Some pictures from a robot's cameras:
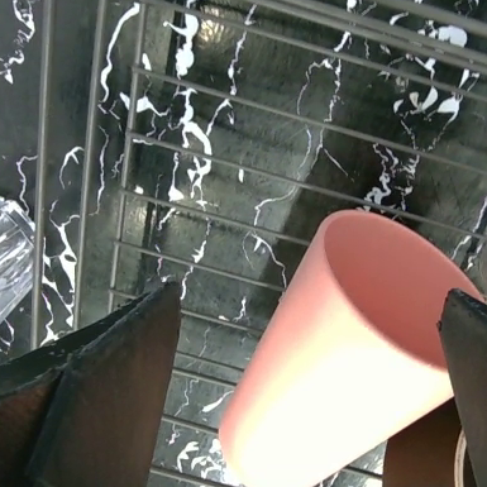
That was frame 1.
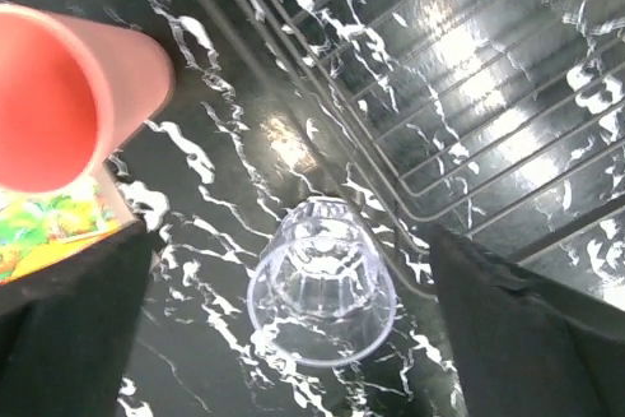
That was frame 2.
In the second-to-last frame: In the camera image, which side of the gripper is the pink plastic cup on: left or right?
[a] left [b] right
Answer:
b
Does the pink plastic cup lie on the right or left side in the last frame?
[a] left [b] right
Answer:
a
